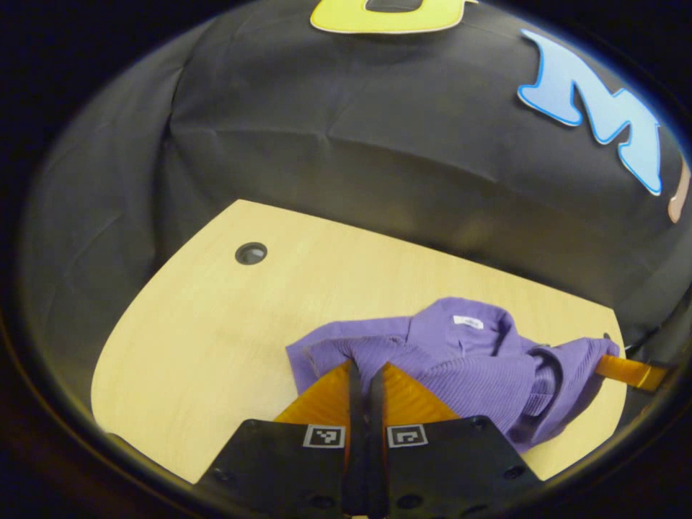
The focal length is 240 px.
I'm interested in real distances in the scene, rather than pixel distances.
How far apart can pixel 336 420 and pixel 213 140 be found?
69.3 centimetres

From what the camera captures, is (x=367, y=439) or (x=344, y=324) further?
(x=344, y=324)

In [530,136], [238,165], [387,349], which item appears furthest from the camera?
[238,165]

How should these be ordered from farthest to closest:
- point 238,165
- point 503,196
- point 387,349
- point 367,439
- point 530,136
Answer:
point 238,165, point 503,196, point 530,136, point 387,349, point 367,439

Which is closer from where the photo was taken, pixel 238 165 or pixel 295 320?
pixel 295 320

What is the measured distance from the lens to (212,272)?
13.62 inches

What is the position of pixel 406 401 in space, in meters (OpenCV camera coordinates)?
(0.027, 0.076, 0.087)

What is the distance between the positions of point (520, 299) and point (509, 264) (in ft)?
0.296

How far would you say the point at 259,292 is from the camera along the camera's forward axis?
330 mm

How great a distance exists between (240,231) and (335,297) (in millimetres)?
261

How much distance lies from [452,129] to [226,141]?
0.518 m

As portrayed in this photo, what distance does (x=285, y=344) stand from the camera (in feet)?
0.882

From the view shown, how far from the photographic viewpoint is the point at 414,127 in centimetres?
29.6

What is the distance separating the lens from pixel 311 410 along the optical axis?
8.1cm

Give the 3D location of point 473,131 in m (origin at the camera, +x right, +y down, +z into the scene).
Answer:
(0.186, -0.222, 0.256)

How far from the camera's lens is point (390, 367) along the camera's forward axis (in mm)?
125

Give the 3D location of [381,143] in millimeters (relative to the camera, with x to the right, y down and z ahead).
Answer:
(55, -220, 337)

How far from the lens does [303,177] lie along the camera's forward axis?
444 millimetres

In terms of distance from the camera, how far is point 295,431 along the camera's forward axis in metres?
0.060

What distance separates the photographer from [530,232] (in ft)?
1.102

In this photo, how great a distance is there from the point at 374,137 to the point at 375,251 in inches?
9.34

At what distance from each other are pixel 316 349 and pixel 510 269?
466 millimetres
